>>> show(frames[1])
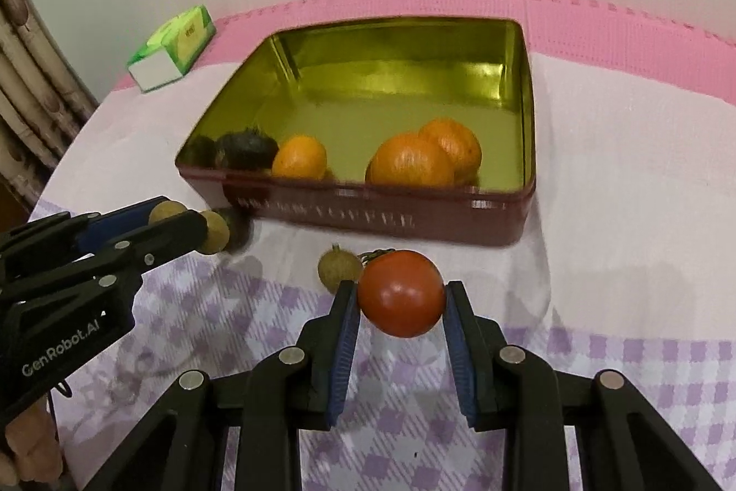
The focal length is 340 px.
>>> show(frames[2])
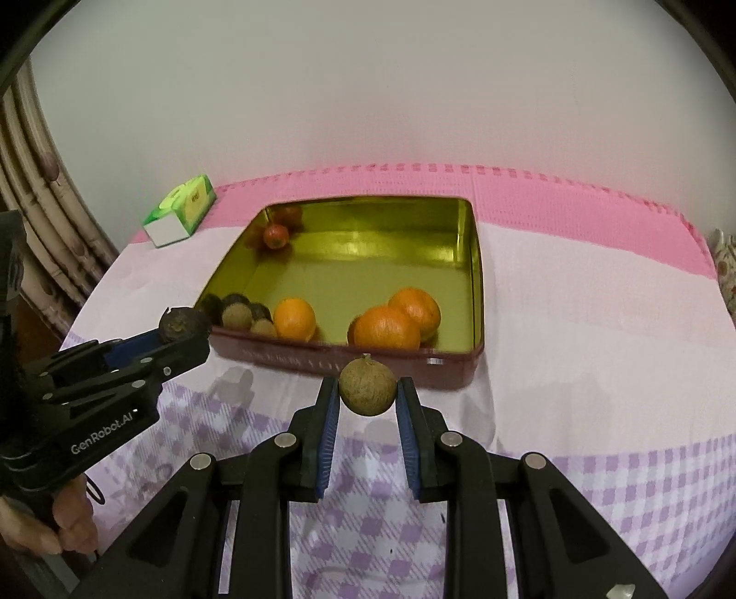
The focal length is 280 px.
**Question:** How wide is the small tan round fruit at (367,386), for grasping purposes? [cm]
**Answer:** about 2.5 centimeters

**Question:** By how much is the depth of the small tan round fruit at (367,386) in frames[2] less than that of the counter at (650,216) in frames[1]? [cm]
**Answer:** 6.7 centimeters

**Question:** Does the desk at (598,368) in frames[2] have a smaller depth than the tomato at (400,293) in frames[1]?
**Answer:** no

